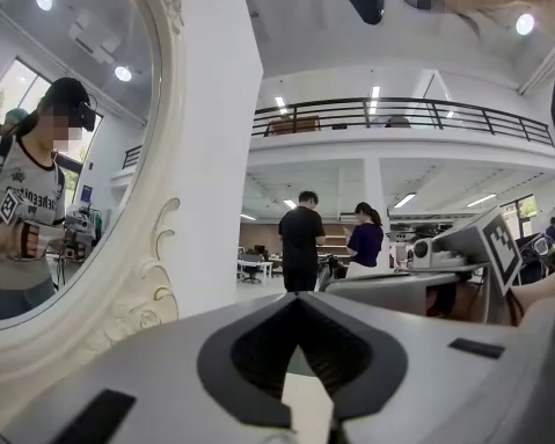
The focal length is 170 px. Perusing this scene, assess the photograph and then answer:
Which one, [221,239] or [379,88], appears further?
[379,88]

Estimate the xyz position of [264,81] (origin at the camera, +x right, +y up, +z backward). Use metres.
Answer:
(-0.308, 2.933, -3.022)

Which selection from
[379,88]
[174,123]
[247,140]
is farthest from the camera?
[379,88]

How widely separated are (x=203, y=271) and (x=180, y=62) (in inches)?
19.40

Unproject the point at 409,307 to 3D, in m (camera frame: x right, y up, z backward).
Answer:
(0.088, -0.060, -0.095)

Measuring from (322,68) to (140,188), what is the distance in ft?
12.659

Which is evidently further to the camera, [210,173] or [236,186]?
[236,186]

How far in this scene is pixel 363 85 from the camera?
274.8 cm

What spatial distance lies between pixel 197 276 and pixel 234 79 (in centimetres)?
65.9

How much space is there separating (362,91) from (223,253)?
4161 mm

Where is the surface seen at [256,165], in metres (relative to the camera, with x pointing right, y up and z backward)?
(-0.345, 0.924, -2.746)

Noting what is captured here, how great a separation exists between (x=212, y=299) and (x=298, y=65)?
3900 mm

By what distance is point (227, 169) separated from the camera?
54.4cm

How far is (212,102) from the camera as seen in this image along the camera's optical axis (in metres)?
0.422

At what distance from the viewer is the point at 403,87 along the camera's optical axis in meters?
2.536

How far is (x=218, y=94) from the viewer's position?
440 millimetres

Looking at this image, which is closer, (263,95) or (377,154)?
(377,154)

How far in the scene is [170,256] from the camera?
333mm

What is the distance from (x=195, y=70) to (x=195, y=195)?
323mm

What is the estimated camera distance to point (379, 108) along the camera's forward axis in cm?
277.3

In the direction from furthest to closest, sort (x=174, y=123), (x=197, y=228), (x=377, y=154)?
(x=377, y=154)
(x=197, y=228)
(x=174, y=123)

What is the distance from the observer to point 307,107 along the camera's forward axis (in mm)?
3013

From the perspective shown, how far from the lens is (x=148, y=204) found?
0.258m
